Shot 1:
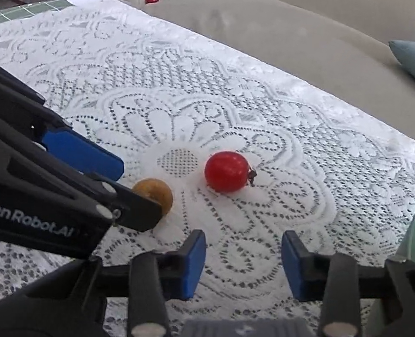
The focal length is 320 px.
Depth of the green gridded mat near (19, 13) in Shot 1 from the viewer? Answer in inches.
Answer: 19.1 inches
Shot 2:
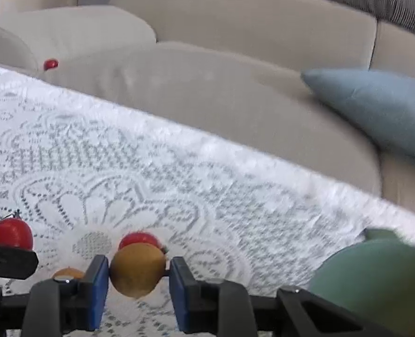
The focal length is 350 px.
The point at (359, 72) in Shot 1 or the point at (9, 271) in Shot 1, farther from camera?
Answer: The point at (359, 72) in Shot 1
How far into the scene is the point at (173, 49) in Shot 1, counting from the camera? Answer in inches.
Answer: 17.5 inches
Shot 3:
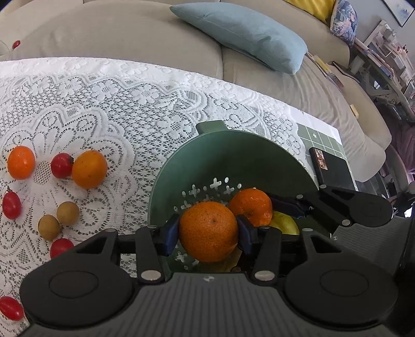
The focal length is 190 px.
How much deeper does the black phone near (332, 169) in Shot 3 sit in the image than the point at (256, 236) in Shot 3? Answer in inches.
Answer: 10.5 inches
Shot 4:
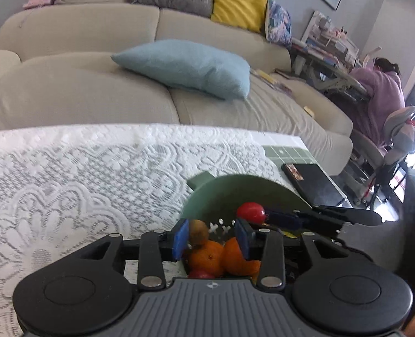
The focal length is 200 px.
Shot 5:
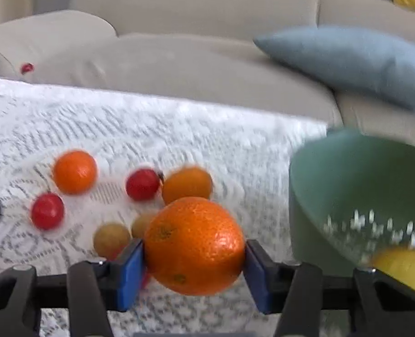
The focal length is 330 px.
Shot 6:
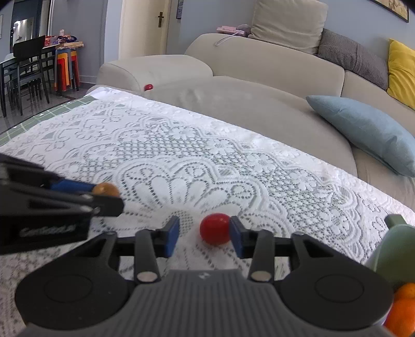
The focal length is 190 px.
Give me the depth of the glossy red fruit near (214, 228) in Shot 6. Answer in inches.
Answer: 6.6 inches
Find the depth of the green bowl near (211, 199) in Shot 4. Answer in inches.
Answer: 9.6 inches
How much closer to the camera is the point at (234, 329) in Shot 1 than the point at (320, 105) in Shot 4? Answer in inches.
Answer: 36.0 inches
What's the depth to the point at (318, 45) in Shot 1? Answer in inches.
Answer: 23.9 inches
